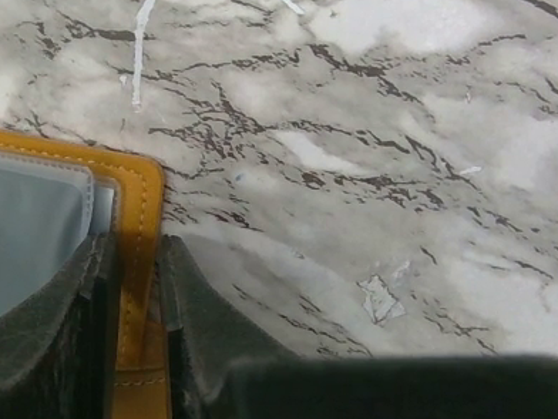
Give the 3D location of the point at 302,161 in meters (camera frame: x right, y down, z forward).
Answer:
(0.005, -0.011, 0.142)

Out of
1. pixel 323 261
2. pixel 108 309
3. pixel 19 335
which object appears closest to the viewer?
pixel 19 335

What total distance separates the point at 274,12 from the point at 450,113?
4.2 centimetres

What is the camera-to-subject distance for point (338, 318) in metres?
0.152

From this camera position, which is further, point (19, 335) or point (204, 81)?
point (204, 81)

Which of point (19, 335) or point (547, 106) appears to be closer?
point (19, 335)

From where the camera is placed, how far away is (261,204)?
0.477ft

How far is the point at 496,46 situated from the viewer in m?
0.132

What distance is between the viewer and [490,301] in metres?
0.148

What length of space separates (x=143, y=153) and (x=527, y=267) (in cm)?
8.8

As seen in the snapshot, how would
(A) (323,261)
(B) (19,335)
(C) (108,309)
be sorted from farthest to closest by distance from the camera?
(A) (323,261) > (C) (108,309) > (B) (19,335)

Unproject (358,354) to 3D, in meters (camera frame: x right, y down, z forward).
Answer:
(0.018, 0.034, 0.154)

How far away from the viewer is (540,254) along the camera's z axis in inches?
5.65

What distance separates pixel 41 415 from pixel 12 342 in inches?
0.90

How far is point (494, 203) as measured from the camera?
0.463 feet

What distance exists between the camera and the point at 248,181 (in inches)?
5.67

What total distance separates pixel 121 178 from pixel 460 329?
0.084 m

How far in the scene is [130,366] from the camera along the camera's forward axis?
15.8 cm

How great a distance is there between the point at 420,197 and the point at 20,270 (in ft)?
0.326

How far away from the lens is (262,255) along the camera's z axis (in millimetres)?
149

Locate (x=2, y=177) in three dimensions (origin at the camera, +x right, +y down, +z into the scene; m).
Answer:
(-0.070, -0.008, 0.147)

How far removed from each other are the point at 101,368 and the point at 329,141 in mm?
68
